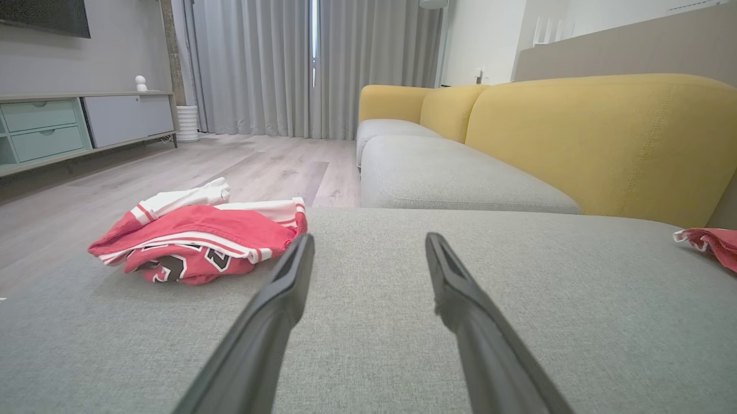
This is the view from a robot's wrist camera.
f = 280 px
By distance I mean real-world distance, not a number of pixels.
- Pixel (62, 28) from pixel (159, 260), distance?
- approximately 2681 mm
- How far away from the viewer does pixel (133, 127) sit?
- approximately 2109 mm
- From where this photo was taken, how far away is pixel (654, 173)?
- approximately 649 mm
- between pixel (176, 254) and pixel (464, 324) which is further from camera
- pixel (176, 254)
- how far away is pixel (257, 38) from pixel (133, 127)
- approximately 1963 mm
